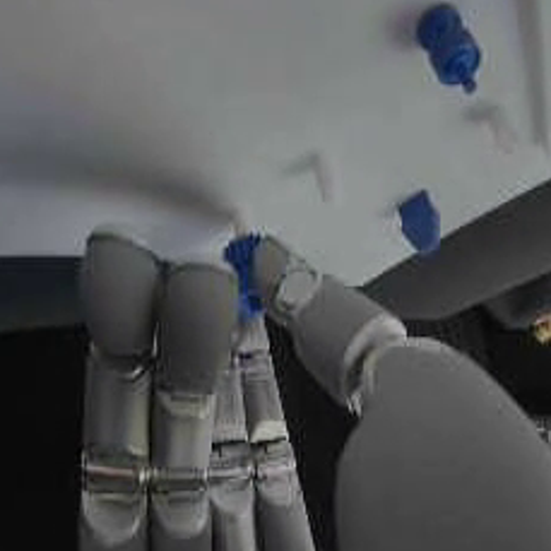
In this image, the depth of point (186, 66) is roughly 8.1 centimeters.
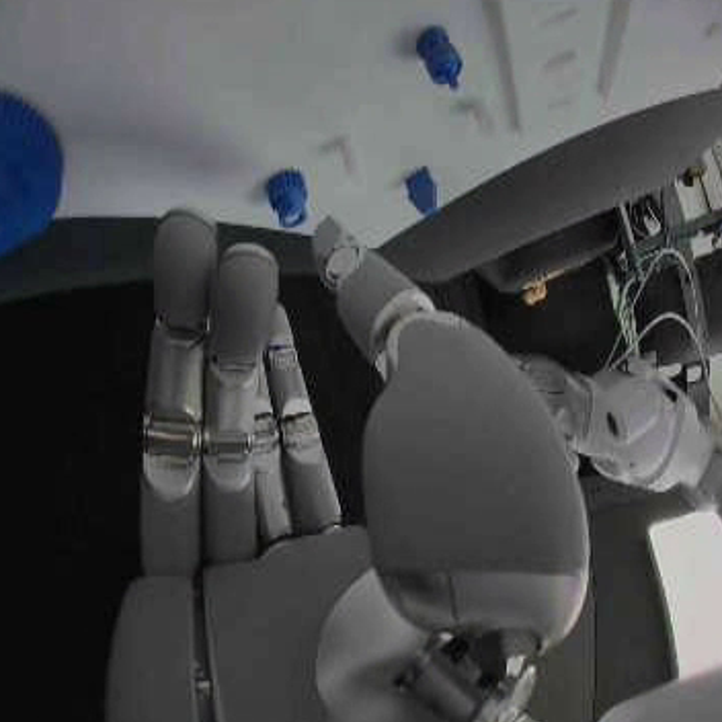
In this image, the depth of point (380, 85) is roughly 9.8 centimeters.
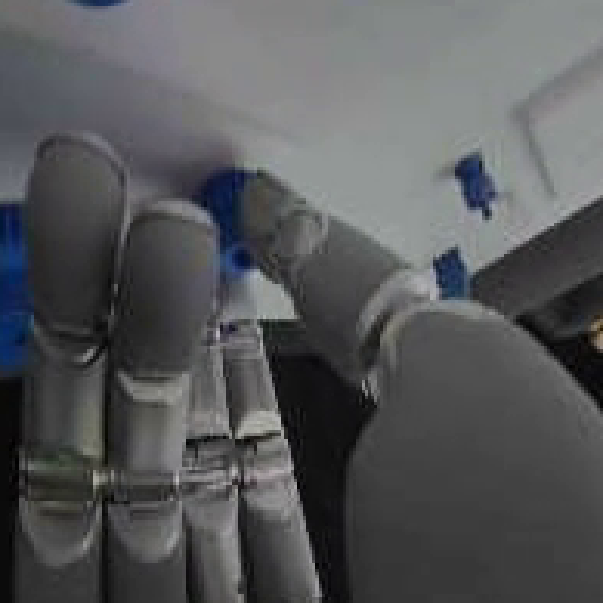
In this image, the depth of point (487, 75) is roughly 11.6 centimeters.
